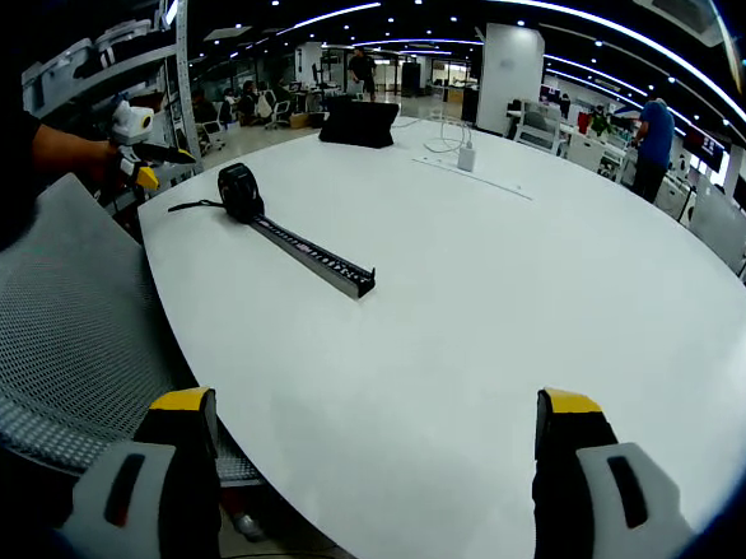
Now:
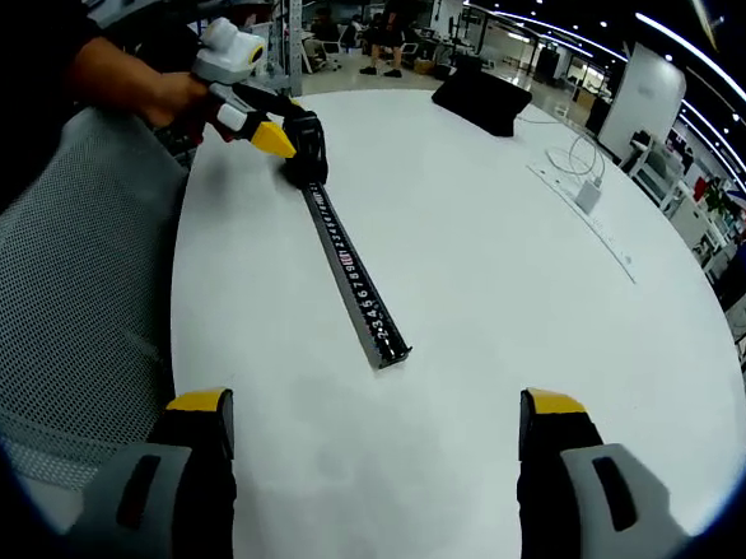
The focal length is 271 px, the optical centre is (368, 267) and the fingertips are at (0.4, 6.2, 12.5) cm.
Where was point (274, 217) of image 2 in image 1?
[234, 247]
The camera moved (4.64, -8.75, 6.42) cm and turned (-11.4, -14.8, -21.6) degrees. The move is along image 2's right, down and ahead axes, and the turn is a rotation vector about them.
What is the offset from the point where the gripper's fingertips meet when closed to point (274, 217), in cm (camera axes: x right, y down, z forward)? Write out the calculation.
In image 1: (234, 247)
Lens distortion: too large to triangulate
Depth: about 28.9 cm
Right of the camera: about -10.6 cm
Down from the camera: about -5.7 cm
From the fingertips = (right, down, depth) - fingertips = (-10.6, -5.7, 28.9) - (0.4, 6.2, 12.5) = (-11.0, -11.9, 16.4) cm
If I closed now, would that point be between the fingertips? no
